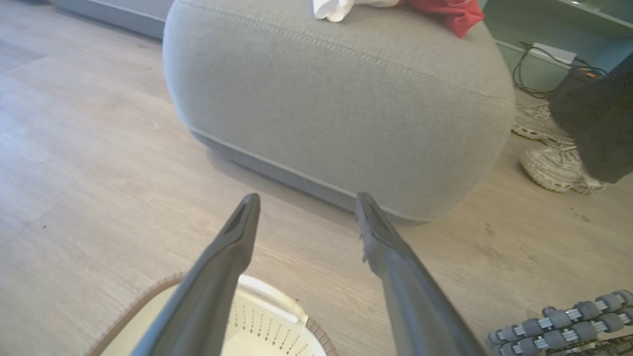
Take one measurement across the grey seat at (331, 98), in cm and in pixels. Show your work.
Physical size ≈ 55.5 cm
Edges: (164, 67), (508, 132)
Apparent size = √((508 - 164)² + (132 - 67)²) = 350 px
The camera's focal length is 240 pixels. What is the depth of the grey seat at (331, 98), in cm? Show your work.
Distance from the camera = focal length · physical size / apparent size = 240 · 55.5 / 350 = 38.1 cm
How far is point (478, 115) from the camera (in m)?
0.30
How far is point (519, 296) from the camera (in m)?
0.49
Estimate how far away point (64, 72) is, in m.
0.75
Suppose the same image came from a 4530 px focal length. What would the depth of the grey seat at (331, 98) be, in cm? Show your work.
Distance from the camera = focal length · physical size / apparent size = 4530 · 55.5 / 350 = 718.3 cm
